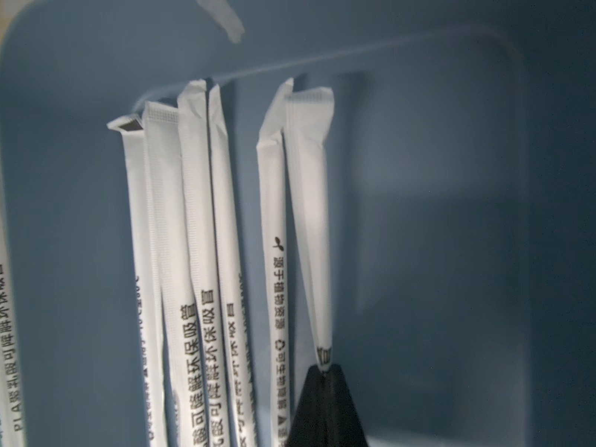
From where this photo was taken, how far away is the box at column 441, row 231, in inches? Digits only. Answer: 3.5
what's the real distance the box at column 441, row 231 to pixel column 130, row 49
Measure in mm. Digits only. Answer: 133
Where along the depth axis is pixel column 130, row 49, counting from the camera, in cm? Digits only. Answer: 10.3
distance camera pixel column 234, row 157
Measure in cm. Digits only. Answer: 11.2
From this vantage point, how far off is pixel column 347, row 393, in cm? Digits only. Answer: 7.6
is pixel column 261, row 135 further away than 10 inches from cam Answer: no
